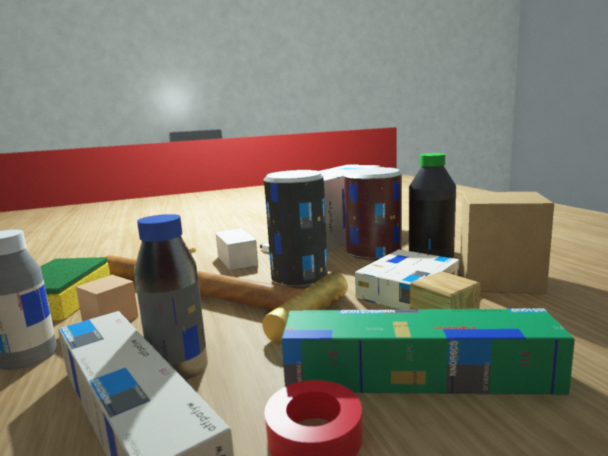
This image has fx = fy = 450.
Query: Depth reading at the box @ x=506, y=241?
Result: 43.6 cm
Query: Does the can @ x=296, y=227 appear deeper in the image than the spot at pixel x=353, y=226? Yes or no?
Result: no
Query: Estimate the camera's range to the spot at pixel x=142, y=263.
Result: 30.8 cm
